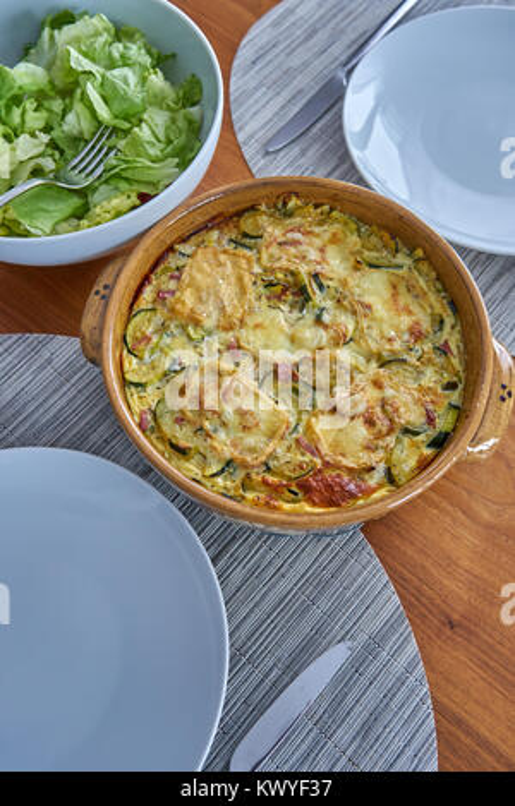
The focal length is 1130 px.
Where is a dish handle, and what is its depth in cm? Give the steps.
Location: (98, 311)
Endpoints: (86, 357), (115, 258)
Size in pixels = √((115 − 86)² + (357 − 258)²) = 103 px
Actual size ≈ 7.4 cm
Distance from the camera = focal length × actual size / size in pixels = 1130 × 7.4 / 103 = 81.2 cm
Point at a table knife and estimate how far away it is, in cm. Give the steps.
Location: (289, 709)
Endpoints: (232, 770), (347, 642)
Size in pixels = √((347 − 232)² + (770 − 642)²) = 172 px
Actual size ≈ 11.7 cm
Distance from the camera = focal length × actual size / size in pixels = 1130 × 11.7 / 172 = 76.9 cm
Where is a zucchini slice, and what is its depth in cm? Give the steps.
Location: (175, 429)
Endpoints: (157, 403), (191, 448)
Size in pixels = √((191 − 157)² + (448 − 403)²) = 56 px
Actual size ≈ 3.9 cm
Distance from the camera = focal length × actual size / size in pixels = 1130 × 3.9 / 56 = 78.7 cm
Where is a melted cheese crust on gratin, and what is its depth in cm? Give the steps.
Location: (297, 319)
Endpoints: (126, 336), (462, 381)
Size in pixels = √((462 − 126)² + (381 − 336)²) = 339 px
Actual size ≈ 24.4 cm
Distance from the camera = focal length × actual size / size in pixels = 1130 × 24.4 / 339 = 81.3 cm
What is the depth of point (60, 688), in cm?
75.8
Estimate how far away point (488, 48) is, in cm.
96.2
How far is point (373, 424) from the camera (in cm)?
79.0
